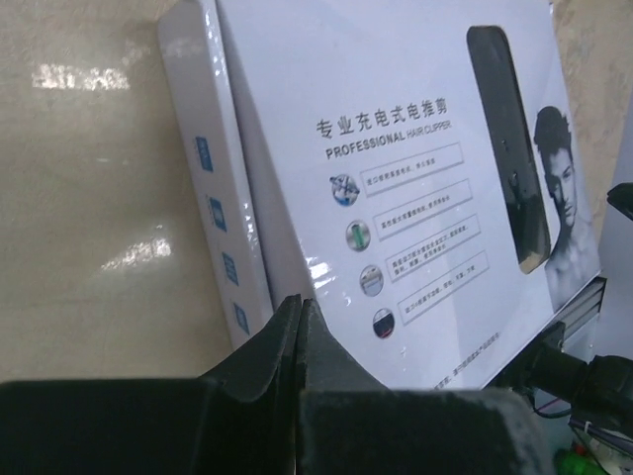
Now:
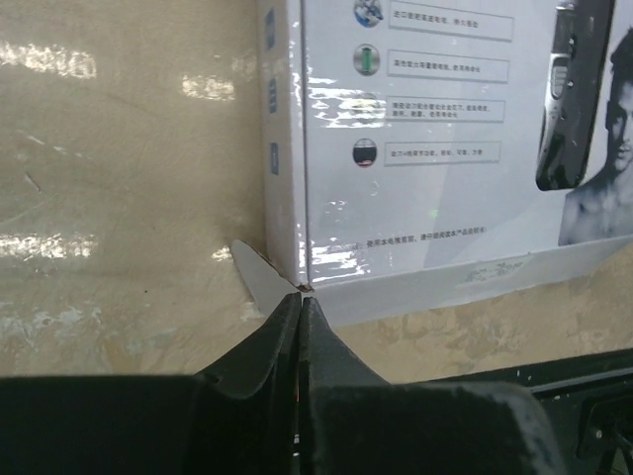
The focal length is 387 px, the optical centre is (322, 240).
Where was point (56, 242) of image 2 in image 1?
hidden
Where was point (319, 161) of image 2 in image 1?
hidden
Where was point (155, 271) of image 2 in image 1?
hidden
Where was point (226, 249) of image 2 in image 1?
hidden
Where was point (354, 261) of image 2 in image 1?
hidden
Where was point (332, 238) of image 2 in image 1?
hidden
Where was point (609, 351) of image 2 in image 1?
hidden
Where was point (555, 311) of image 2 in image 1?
hidden
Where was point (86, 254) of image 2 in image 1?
hidden
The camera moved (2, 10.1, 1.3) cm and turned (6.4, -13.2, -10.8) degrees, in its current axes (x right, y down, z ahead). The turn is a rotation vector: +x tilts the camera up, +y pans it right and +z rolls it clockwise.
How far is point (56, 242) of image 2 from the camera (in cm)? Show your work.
Same point in image 1: hidden, so can't triangulate
Depth ≈ 19.2 cm
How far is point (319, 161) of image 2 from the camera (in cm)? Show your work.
Same point in image 1: hidden, so can't triangulate
Depth ≈ 17.3 cm
